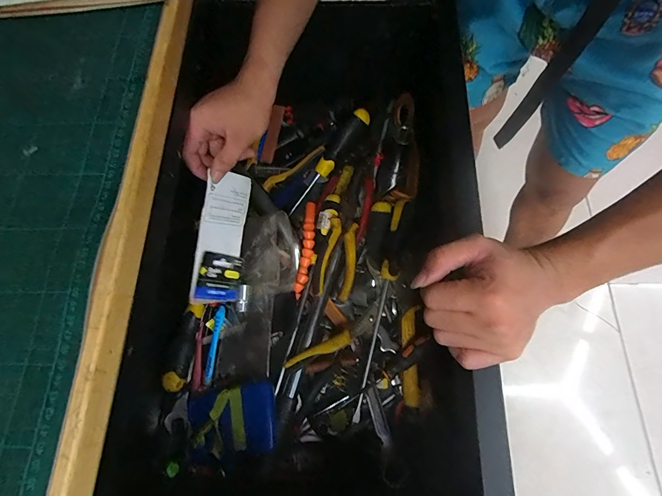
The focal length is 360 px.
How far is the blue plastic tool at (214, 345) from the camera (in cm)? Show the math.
Edge pixels: (223, 304), (205, 386)
True size parallel to the image plane ≈ 12.0 cm
Size in pixels = √((223 − 205)² + (386 − 304)²) = 84 px
Depth = focal length × true size / size in pixels = 360 × 12.0 / 84 = 51.4 cm
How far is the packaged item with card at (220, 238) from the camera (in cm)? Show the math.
Edge pixels: (227, 172), (212, 303)
True size parallel to the image plane ≈ 17.0 cm
Size in pixels = √((227 − 212)² + (303 − 172)²) = 132 px
Depth = focal length × true size / size in pixels = 360 × 17.0 / 132 = 46.4 cm
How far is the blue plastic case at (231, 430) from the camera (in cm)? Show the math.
Edge pixels: (187, 421), (276, 421)
True size parallel to the image plane ≈ 11.1 cm
Size in pixels = 276 − 187 = 89 px
Depth = focal length × true size / size in pixels = 360 × 11.1 / 89 = 44.9 cm
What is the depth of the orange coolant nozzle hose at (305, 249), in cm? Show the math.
Edge pixels: (312, 201), (298, 298)
True size parallel to the image plane ≈ 13.8 cm
Size in pixels = √((312 − 298)² + (298 − 201)²) = 98 px
Depth = focal length × true size / size in pixels = 360 × 13.8 / 98 = 50.7 cm
